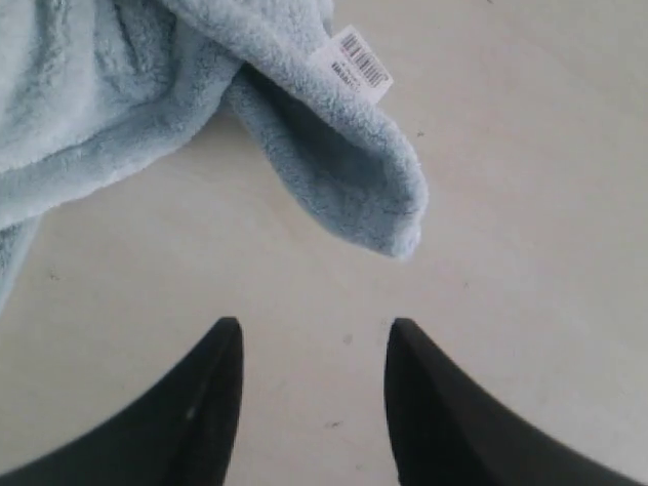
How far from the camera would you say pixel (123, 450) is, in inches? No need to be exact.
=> approx. 3 in
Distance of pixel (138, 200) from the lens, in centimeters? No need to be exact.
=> approx. 20 cm
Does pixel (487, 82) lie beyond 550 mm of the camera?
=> no
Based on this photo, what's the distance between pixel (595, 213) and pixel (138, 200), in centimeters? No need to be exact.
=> approx. 21 cm
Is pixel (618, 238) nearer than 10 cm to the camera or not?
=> no
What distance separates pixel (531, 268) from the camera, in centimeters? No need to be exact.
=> approx. 23 cm
